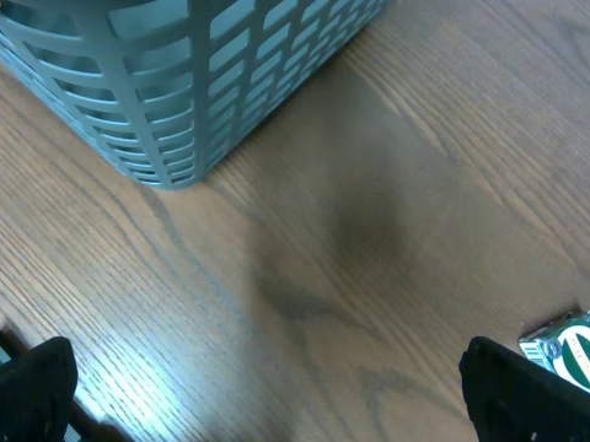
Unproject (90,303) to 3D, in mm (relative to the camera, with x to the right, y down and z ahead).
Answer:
(-164, 67, 308)

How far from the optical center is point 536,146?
425 millimetres

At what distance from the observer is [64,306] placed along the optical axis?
303mm

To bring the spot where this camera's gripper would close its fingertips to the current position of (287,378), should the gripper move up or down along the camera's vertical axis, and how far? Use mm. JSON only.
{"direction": "down", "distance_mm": 93}

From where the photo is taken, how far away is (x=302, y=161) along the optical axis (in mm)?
374

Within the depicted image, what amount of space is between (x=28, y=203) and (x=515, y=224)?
0.441m

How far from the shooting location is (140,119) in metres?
0.195

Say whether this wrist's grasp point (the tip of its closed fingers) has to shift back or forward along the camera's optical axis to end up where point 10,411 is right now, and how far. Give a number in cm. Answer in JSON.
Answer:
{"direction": "back", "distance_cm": 2.3}

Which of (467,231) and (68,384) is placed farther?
(467,231)

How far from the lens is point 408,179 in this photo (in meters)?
0.389

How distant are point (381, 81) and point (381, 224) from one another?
15.2 cm

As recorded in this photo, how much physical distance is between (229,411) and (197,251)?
13.0 cm

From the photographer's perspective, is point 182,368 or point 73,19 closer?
point 73,19

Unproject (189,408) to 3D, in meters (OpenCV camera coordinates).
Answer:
(-0.081, 0.144, 0.301)

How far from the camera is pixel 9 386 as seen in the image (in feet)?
0.231

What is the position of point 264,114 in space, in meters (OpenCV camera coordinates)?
(-0.027, -0.092, 0.346)

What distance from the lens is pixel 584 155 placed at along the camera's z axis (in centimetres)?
43.2

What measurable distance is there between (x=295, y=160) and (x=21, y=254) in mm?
247

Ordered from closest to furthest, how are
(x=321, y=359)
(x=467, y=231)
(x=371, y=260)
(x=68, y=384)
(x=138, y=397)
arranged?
1. (x=68, y=384)
2. (x=138, y=397)
3. (x=321, y=359)
4. (x=371, y=260)
5. (x=467, y=231)

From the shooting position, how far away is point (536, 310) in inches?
14.75

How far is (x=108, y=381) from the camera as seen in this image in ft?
0.968

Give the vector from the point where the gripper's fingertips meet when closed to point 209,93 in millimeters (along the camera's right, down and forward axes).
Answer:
(-37, -101, 112)

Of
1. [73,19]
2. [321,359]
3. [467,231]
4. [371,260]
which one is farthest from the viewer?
[467,231]

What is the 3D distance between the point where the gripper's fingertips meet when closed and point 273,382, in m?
0.243

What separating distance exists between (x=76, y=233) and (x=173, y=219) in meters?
0.081

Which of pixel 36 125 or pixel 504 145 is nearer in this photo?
pixel 36 125

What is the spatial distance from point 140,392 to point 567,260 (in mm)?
399
